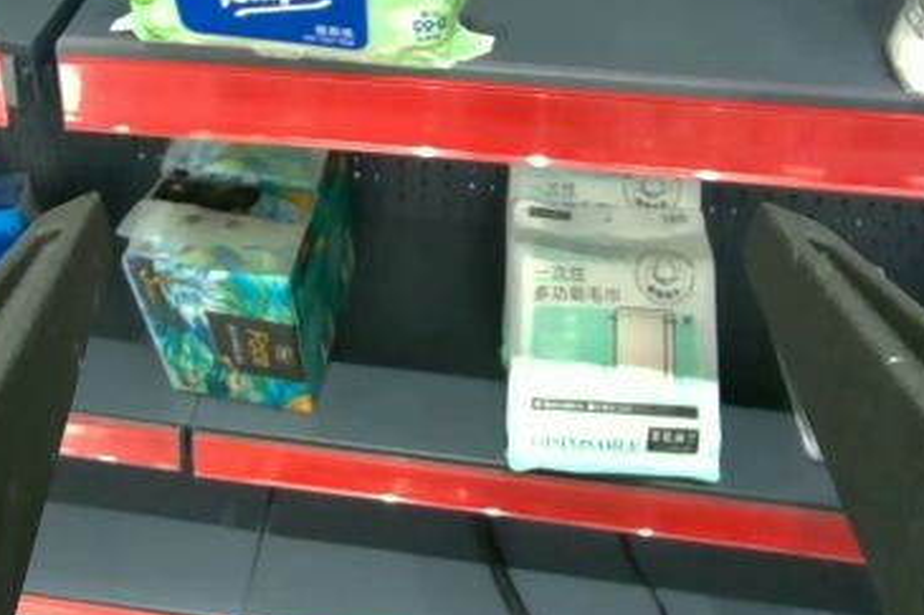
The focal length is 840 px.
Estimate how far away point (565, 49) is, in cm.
41.4
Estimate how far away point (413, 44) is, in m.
0.389
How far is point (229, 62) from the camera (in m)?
0.408
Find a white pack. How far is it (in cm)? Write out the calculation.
Pixel: (611, 267)
Edge pixels: (613, 208), (613, 472)
Size in the image = 472 − 208 = 264 px
Physical size ≈ 22.0 cm
Distance from the camera = focal length × physical size ÷ size in the image = 840 × 22.0 ÷ 264 = 70.0 cm
